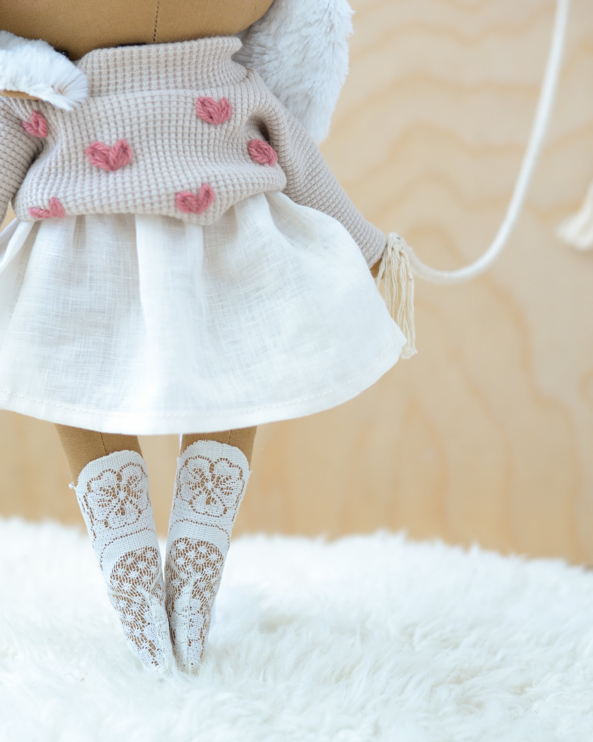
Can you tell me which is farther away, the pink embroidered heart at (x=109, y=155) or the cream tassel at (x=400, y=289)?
The cream tassel.

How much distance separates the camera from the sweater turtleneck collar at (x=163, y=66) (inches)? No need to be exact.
16 in.

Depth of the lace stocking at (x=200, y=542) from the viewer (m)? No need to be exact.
0.42 m.

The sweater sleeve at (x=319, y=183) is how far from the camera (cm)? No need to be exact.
44 cm.

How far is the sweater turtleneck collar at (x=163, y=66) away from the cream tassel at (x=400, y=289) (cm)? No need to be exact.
12 cm.

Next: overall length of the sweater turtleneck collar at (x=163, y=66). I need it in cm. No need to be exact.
5 cm.

